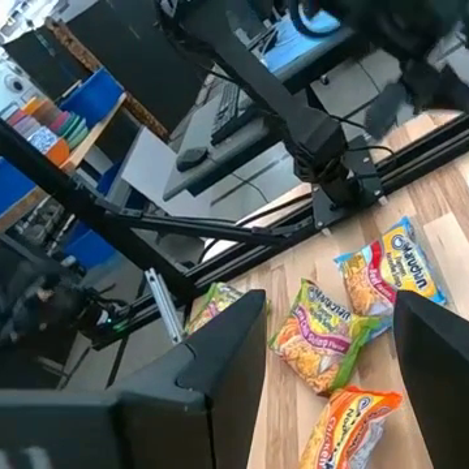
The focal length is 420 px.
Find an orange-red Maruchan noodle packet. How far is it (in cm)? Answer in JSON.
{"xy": [347, 434], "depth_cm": 36.2}
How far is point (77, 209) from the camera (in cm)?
66.3
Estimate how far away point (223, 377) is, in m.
0.065
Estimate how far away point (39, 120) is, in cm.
218.5
